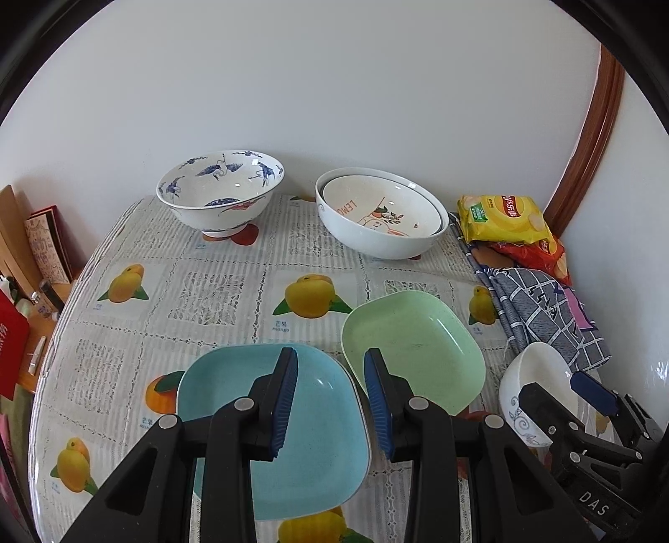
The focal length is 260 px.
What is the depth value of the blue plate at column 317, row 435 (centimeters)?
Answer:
19.1 cm
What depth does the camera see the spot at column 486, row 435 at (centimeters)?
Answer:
5.8 cm
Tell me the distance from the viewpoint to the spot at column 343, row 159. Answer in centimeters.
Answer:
40.7 cm
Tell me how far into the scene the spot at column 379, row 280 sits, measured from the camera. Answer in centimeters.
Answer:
31.8 cm
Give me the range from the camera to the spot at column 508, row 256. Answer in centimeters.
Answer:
41.0 cm
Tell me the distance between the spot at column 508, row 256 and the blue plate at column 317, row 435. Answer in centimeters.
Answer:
45.7 cm
